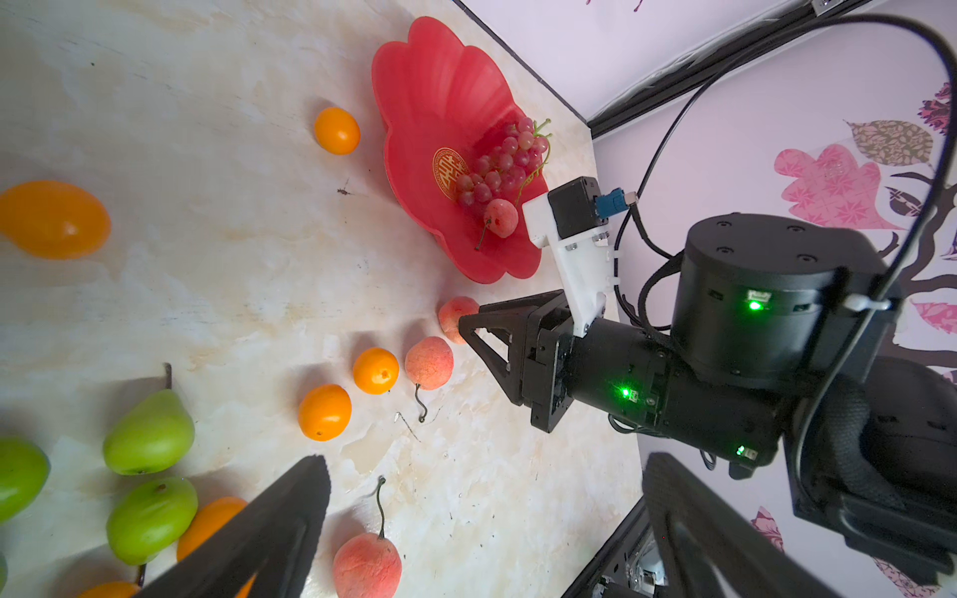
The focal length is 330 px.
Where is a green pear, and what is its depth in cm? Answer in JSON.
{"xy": [147, 441], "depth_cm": 15.2}
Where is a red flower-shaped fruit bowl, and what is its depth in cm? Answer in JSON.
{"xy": [443, 94], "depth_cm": 36.7}
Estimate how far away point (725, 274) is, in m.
0.14
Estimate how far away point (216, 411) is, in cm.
19.3
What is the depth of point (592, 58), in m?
0.63
